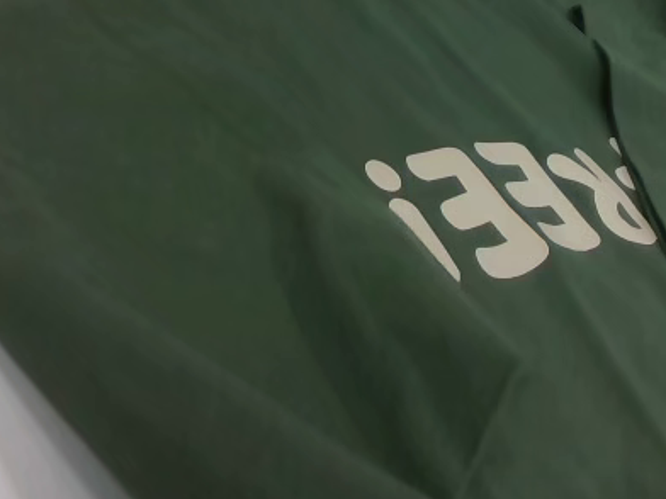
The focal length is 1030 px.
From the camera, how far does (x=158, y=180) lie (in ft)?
0.904

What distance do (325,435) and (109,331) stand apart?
5.5cm

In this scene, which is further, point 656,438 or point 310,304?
point 656,438

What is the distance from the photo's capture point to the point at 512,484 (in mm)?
268

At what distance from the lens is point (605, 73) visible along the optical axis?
0.461m

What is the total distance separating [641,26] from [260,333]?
363mm

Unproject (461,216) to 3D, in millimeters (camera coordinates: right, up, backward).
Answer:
(43, 11, -342)

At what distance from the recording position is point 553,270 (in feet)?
1.141

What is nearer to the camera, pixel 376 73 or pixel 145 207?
pixel 145 207

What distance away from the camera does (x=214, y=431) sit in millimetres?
221

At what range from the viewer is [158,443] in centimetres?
21.8

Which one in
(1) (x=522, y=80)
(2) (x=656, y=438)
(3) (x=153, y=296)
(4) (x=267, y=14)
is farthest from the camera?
(1) (x=522, y=80)

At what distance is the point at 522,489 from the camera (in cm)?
26.8

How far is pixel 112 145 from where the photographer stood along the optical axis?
0.276 m

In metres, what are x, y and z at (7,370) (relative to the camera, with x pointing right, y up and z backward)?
(-0.068, -0.025, -0.222)

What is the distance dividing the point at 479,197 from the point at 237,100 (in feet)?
0.304

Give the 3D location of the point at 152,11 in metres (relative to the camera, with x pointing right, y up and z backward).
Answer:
(-0.057, 0.076, -0.328)

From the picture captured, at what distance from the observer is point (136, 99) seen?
294mm

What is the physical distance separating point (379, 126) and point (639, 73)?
0.168 metres

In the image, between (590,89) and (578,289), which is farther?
(590,89)

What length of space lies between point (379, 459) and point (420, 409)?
16mm

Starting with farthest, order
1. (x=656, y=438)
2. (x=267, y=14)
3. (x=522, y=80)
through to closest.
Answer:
(x=522, y=80)
(x=267, y=14)
(x=656, y=438)
